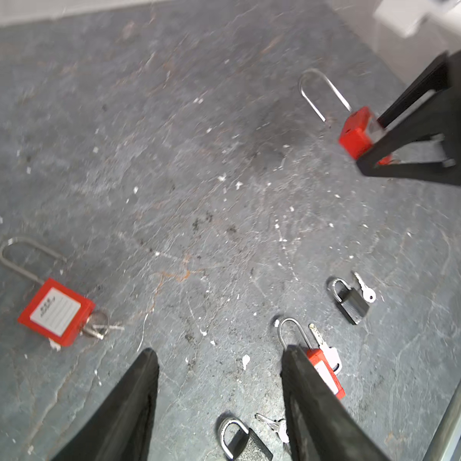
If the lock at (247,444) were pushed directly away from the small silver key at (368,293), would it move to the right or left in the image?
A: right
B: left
B
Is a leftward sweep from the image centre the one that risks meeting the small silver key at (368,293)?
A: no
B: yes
A
